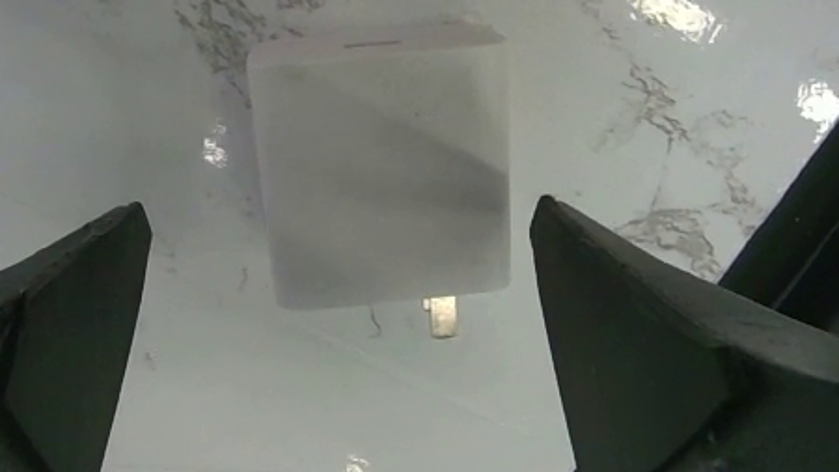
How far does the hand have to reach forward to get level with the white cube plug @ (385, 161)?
Around 10 mm.
